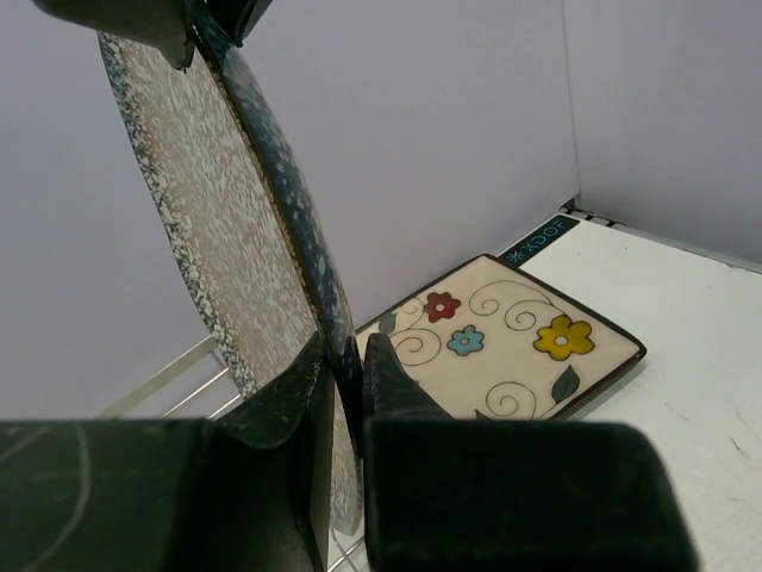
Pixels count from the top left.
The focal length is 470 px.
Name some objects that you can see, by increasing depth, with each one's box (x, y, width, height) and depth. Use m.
- metal wire dish rack: [99, 337, 270, 235]; 0.429 m
- square floral plate: [358, 255, 289, 164]; 0.438 m

